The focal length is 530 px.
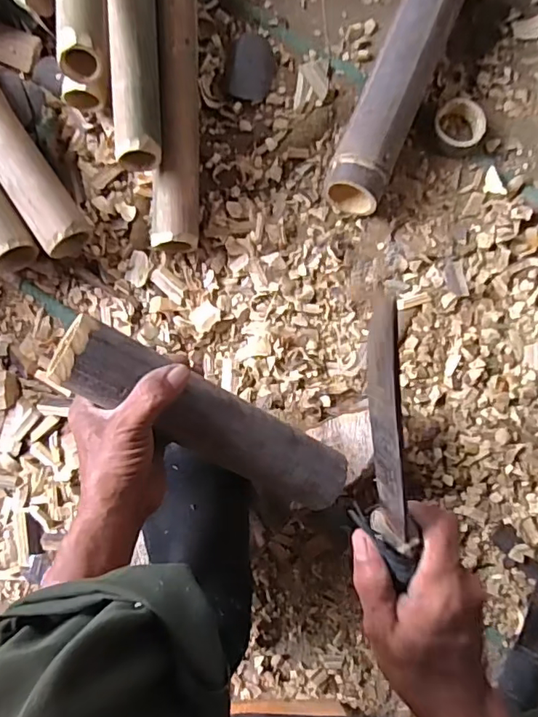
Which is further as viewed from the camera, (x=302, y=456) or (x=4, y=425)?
(x=4, y=425)

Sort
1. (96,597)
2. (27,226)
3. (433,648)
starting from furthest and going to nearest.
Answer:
1. (27,226)
2. (433,648)
3. (96,597)

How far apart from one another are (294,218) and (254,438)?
0.28 m

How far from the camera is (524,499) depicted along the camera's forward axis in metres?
0.57

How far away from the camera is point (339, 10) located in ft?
2.10

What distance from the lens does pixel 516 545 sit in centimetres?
56.5

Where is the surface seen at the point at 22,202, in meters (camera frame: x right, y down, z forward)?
(-0.249, -0.154, 0.531)

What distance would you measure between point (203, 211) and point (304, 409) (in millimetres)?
241

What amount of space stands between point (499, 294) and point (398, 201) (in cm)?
14.8

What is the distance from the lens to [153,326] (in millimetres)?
568

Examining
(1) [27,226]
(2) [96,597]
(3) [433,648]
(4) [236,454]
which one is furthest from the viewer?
(1) [27,226]

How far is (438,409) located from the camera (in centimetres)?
58.8

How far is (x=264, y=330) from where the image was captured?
581mm

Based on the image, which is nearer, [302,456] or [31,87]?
[302,456]

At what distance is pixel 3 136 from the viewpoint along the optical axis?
53.0 centimetres

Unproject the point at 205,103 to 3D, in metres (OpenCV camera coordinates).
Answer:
(-0.073, -0.274, 0.610)

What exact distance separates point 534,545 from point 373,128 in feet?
1.50

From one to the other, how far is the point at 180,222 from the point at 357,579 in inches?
14.90

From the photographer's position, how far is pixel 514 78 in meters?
0.64

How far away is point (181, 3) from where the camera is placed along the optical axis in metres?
0.56

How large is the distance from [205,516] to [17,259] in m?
0.34

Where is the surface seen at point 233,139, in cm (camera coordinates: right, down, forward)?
(-4.3, -23.6, 61.1)

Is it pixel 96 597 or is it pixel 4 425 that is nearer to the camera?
pixel 96 597
